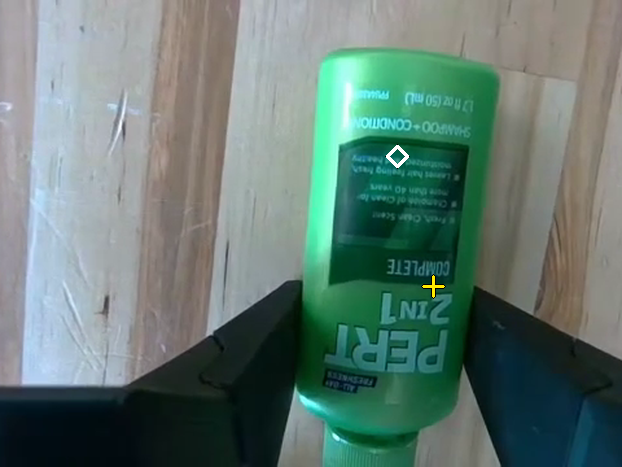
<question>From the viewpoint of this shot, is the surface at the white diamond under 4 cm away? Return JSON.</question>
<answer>{"result": false}</answer>
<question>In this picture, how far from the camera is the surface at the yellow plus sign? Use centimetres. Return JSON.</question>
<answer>{"result_cm": 7.8}</answer>
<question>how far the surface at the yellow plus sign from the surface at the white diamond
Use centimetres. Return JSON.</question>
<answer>{"result_cm": 2.5}</answer>
